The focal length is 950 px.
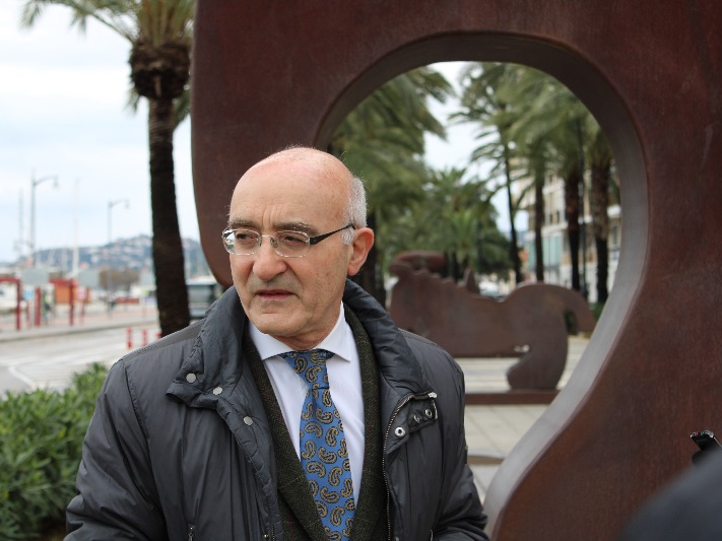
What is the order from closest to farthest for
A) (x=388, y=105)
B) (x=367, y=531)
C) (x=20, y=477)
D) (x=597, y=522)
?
(x=367, y=531)
(x=597, y=522)
(x=20, y=477)
(x=388, y=105)

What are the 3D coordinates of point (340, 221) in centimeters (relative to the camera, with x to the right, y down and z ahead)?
(-5, -11, 221)

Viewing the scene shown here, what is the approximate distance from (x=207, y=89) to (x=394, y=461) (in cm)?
266

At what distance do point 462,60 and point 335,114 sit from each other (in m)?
0.76

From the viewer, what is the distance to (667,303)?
430 centimetres

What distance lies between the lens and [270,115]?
4.29 m

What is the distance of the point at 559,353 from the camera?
1243cm

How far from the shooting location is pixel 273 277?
2131 mm

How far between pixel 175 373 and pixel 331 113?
2.53 metres

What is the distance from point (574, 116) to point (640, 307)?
18.8 m

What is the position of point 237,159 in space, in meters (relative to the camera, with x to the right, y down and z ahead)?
(-0.56, -0.50, 4.27)

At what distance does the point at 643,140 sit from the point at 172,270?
7.68 metres

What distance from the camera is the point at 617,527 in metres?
4.23

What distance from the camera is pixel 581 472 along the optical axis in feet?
14.0

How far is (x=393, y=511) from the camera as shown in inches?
79.9

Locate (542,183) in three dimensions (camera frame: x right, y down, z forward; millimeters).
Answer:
(6061, -2912, 31481)

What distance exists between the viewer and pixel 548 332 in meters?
12.4

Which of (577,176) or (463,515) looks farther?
(577,176)

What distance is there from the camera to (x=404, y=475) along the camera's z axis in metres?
2.03

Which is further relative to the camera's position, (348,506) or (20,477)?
(20,477)

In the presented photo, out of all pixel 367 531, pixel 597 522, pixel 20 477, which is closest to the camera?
pixel 367 531

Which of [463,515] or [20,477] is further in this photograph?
[20,477]

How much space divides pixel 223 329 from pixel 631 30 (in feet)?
9.66
